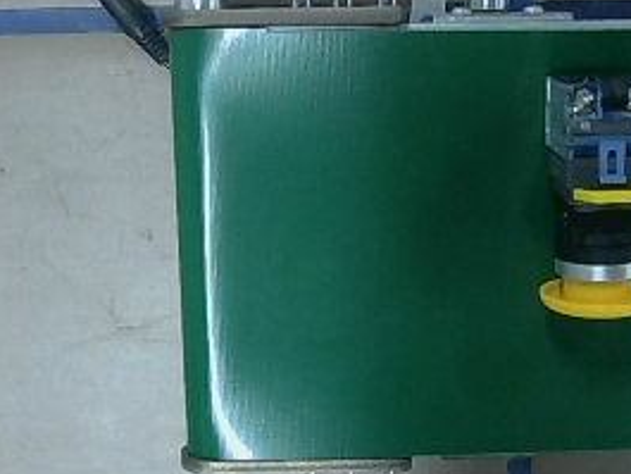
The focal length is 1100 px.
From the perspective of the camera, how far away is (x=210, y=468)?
0.386 metres

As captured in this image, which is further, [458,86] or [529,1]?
[529,1]

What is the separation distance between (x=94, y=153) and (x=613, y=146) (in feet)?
0.678

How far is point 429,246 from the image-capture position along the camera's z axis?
37.2 centimetres

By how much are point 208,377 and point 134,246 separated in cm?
9.0

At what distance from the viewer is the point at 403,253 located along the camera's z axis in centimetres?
37.3

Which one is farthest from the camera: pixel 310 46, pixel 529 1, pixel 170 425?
pixel 170 425

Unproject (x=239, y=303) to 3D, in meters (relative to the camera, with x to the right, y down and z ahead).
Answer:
(-0.026, 0.023, 0.376)

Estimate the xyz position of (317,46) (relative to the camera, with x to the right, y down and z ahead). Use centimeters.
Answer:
(0.1, -6.2, 36.3)

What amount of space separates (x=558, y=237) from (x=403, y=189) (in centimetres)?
5.4

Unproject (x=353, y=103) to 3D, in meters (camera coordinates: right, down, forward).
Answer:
(0.013, -0.044, 0.366)

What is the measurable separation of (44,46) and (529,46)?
0.630 feet

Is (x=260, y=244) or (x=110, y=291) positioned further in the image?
(x=110, y=291)

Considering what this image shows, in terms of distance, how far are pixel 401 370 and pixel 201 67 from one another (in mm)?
122

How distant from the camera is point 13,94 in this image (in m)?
0.441

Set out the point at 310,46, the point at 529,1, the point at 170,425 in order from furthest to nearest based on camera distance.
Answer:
the point at 170,425 > the point at 529,1 > the point at 310,46

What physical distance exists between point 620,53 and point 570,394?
11.7cm

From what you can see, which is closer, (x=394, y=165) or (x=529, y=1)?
(x=394, y=165)

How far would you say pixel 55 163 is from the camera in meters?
0.445

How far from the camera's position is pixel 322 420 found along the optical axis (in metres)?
0.380

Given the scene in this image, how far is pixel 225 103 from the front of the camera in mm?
367

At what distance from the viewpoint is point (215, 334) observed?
377 millimetres

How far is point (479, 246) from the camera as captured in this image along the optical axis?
0.372 meters
